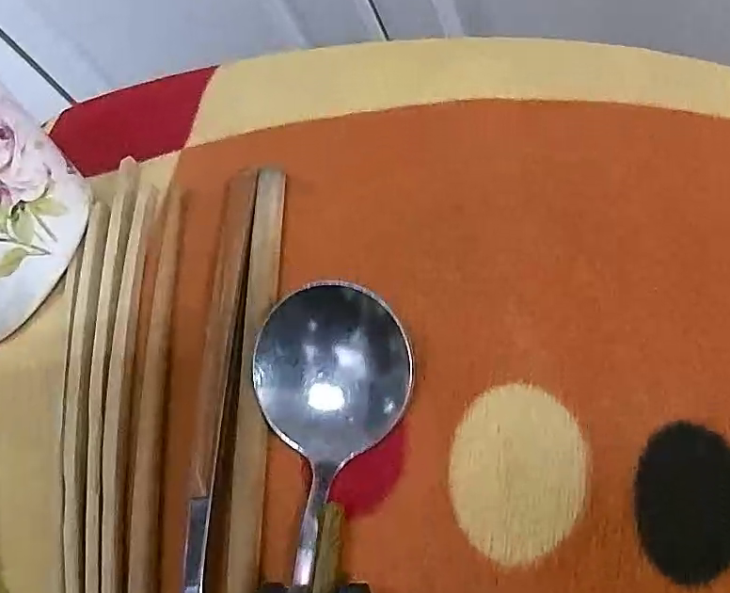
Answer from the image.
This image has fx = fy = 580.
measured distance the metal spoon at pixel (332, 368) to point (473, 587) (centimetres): 6
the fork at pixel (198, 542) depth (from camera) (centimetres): 13
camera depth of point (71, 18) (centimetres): 58
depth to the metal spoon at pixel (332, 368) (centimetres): 14
